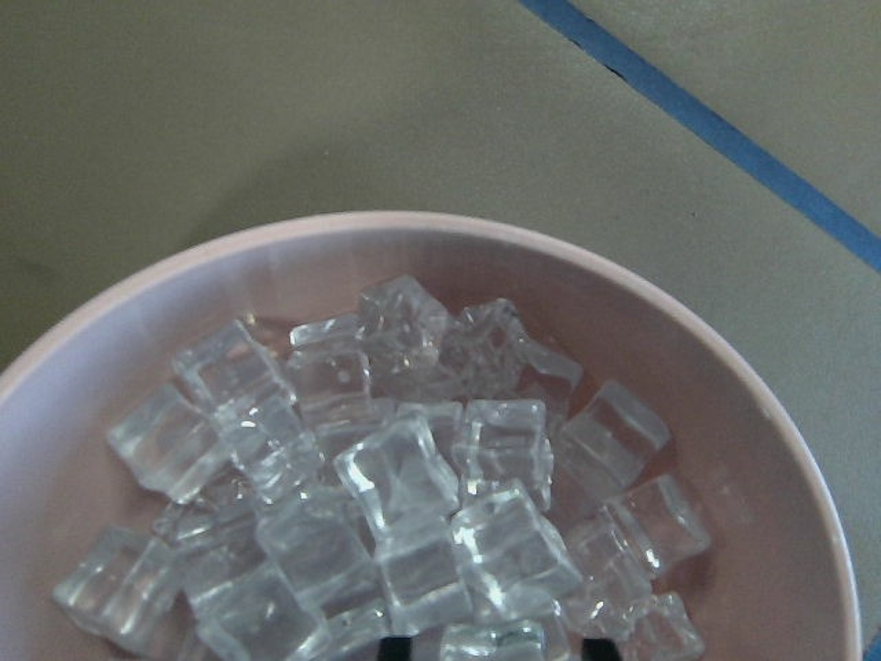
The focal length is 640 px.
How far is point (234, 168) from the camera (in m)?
0.21
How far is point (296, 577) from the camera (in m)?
0.16
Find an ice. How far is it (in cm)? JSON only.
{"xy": [170, 446], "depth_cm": 16.8}
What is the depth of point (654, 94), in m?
0.22
